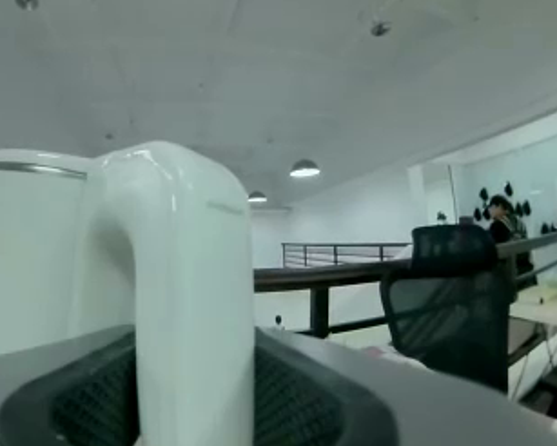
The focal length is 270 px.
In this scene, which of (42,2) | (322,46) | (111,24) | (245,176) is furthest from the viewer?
(245,176)

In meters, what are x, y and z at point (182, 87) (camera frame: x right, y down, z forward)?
(-1.394, -2.091, 3.710)

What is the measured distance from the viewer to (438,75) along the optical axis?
3287 mm

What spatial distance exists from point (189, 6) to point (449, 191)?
5.00 metres

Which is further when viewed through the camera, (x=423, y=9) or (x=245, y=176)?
(x=245, y=176)

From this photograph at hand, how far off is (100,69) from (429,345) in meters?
4.28

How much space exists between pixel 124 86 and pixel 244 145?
301.5 centimetres

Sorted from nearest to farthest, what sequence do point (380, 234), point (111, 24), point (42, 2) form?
point (42, 2) → point (111, 24) → point (380, 234)

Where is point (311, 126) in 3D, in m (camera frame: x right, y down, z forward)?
(0.704, -1.910, 5.400)

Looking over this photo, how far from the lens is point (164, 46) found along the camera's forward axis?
2.77m

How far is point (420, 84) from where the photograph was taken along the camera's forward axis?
141.20 inches

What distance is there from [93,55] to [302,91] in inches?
124.75

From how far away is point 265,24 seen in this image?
8.963 ft

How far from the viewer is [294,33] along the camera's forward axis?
115.71 inches

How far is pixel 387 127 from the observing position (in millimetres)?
4333

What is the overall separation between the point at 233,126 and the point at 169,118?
1.24 meters

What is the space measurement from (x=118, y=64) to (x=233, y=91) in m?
1.80

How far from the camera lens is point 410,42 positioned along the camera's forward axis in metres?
3.18

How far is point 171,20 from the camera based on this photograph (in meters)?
2.41

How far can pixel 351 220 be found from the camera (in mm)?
6160

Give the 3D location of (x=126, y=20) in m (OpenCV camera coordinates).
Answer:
(-1.555, -2.263, 2.224)

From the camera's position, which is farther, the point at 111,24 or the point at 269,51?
the point at 269,51

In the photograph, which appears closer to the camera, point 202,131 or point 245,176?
point 202,131
